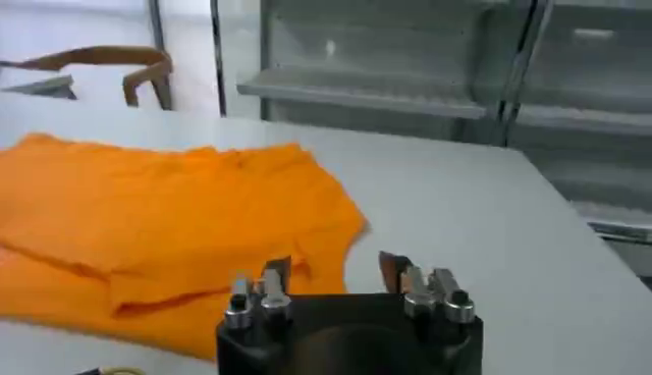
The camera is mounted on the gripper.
How far away from the viewer does the spot at pixel (376, 112) sit? No need to be exact.
Answer:
5 ft
I want to know how far the spot at pixel (562, 323) is from the camera. No need to be exact.
Answer:
1 ft
Depth of the spot at pixel (53, 290) from the viewer? No need to be exact.
Answer:
1 ft
Given the spot at pixel (629, 160) and the spot at pixel (104, 48), return the one farther from the camera.
Answer:
the spot at pixel (104, 48)
Which one is closer to the lens, the spot at pixel (610, 161) or the spot at pixel (518, 358), in this image?
Answer:
the spot at pixel (518, 358)
Find the distance between the spot at pixel (104, 48) and the spot at pixel (629, 160). No need to be exact.
Answer:
8 ft
